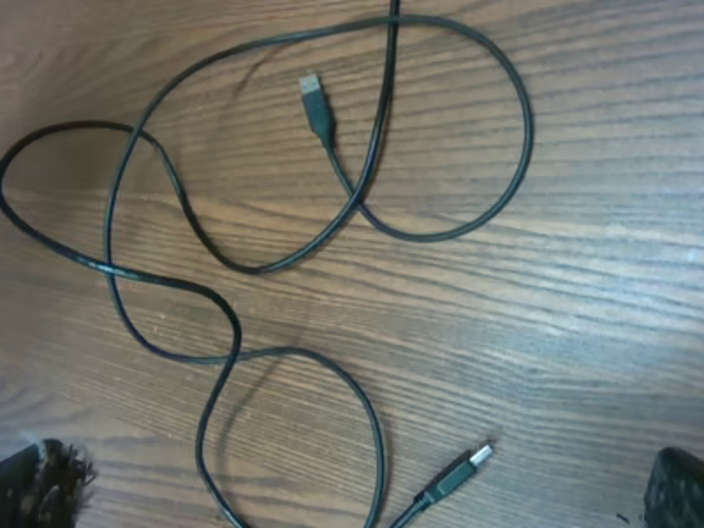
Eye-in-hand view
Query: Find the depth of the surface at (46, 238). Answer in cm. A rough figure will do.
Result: roughly 44 cm
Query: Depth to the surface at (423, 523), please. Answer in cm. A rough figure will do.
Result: roughly 29 cm
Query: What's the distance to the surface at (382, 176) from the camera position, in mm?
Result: roughly 327 mm
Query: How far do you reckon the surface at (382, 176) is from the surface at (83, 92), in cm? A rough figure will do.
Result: roughly 29 cm
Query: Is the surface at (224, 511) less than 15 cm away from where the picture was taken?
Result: no
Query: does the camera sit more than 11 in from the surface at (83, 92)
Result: yes
